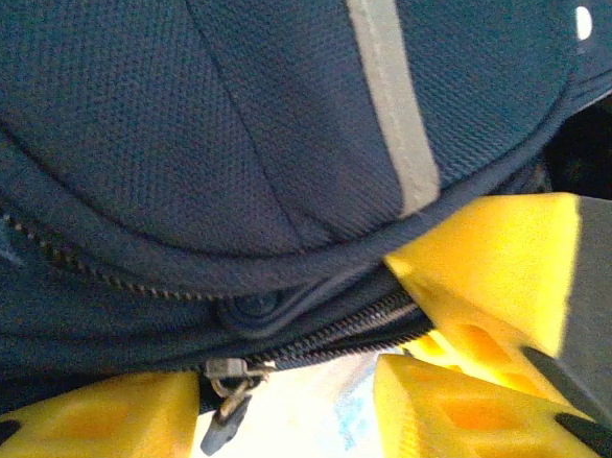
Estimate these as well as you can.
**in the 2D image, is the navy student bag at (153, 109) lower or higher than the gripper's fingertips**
Higher.

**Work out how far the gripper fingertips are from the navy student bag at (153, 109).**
6.4 centimetres.

